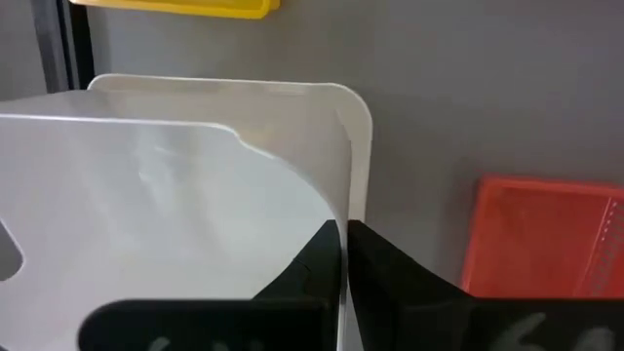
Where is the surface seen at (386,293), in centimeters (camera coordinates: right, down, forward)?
(1.4, 2.3, 6.2)

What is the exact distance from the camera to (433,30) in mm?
219

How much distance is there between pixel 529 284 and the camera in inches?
10.24

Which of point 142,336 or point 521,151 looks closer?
point 142,336

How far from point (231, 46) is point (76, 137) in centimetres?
13.8

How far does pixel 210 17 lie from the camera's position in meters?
0.253

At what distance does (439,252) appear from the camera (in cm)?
27.3

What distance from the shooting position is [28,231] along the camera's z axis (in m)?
0.168

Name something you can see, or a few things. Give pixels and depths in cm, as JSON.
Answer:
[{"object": "white basket", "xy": [146, 214], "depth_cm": 18.7}]

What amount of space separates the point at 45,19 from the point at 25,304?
263 millimetres

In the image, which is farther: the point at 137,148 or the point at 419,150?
the point at 419,150

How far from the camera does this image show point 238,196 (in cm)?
18.3

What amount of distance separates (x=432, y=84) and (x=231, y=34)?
0.163 meters

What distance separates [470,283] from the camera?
10.73 inches

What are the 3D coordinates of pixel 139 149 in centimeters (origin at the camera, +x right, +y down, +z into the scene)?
(-9.9, -1.6, 17.8)

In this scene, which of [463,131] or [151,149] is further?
[463,131]

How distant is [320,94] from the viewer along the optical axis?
0.247 m

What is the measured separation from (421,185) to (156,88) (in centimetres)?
24.4
